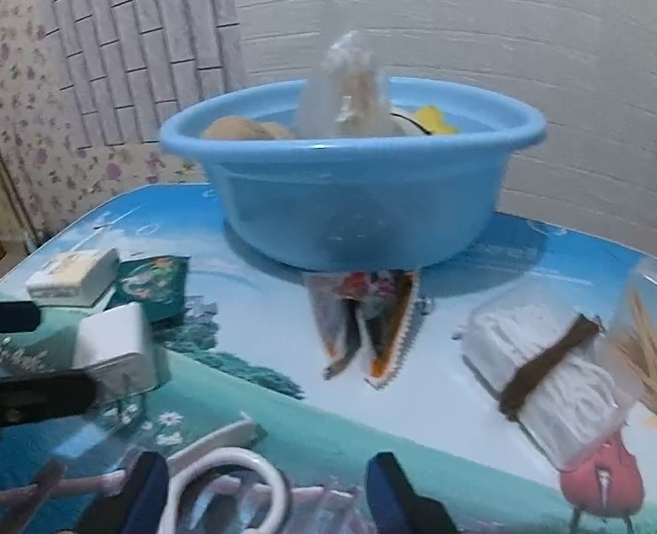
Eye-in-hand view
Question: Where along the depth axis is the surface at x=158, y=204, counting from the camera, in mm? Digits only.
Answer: 391

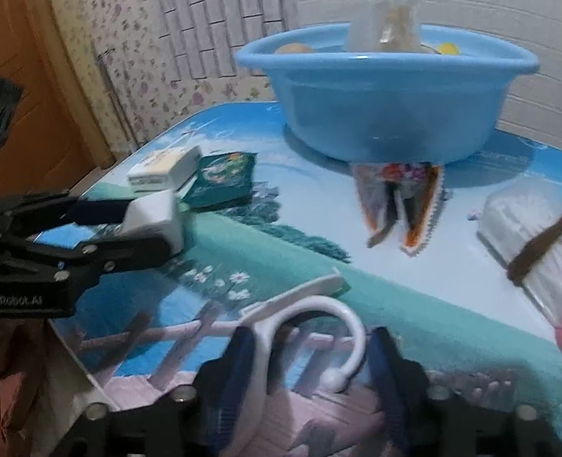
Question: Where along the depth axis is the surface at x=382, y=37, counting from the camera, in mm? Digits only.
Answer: 146

